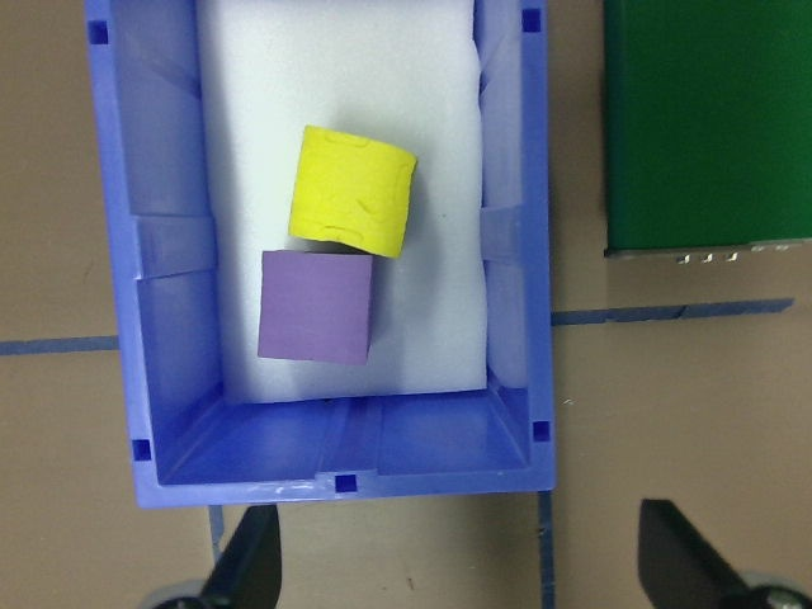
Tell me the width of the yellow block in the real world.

60 millimetres

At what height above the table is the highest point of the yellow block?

91 millimetres

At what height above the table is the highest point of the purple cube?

93 millimetres

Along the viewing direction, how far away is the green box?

326 millimetres

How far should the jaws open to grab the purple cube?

57 millimetres

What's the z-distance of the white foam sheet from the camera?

358 millimetres

